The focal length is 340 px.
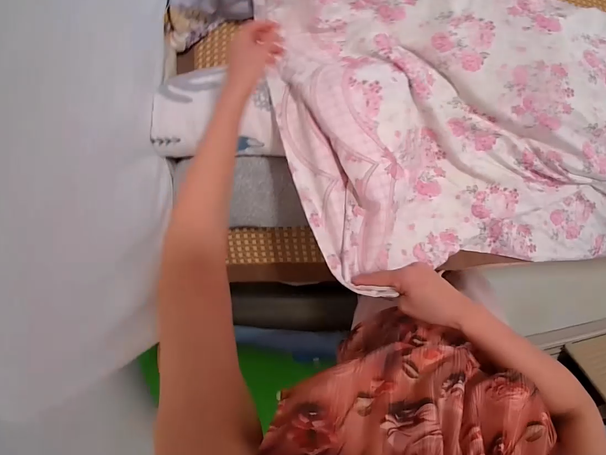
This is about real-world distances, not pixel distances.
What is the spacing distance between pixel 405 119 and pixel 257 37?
0.272m

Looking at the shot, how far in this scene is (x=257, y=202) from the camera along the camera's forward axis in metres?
0.618

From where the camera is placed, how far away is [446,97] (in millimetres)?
570

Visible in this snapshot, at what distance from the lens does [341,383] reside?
0.267 m

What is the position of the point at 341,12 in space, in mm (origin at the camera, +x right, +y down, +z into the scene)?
(55, -405, 550)

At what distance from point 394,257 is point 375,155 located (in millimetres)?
167

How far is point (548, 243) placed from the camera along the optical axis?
2.047ft

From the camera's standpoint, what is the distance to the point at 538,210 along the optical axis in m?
0.597

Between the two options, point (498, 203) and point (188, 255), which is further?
point (498, 203)

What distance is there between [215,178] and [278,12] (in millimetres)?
380

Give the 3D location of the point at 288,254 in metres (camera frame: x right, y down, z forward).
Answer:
(-0.033, 0.059, 0.736)

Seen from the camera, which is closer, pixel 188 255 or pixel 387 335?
pixel 188 255

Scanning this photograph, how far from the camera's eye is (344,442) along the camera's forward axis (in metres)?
0.214

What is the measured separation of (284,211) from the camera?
0.625m

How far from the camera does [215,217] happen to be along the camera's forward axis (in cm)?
34.1

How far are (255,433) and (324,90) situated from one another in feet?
1.472

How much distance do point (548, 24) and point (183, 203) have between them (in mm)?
678

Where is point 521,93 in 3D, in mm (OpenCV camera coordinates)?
(403, -255, 508)

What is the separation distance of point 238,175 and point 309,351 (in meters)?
0.393

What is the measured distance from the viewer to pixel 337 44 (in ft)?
1.803
